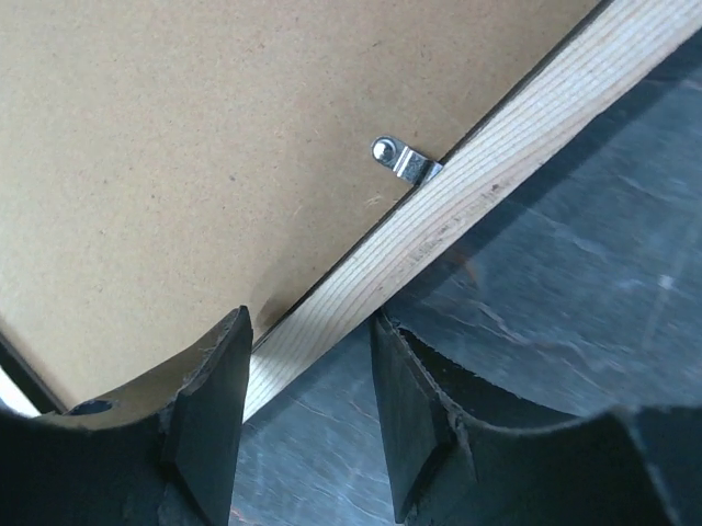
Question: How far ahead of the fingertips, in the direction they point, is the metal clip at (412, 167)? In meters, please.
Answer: 0.024 m

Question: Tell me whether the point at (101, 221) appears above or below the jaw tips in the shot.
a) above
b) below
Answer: a

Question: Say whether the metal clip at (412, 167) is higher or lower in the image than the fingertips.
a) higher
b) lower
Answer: a

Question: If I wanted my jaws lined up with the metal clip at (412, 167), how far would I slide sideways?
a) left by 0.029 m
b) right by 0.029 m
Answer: b

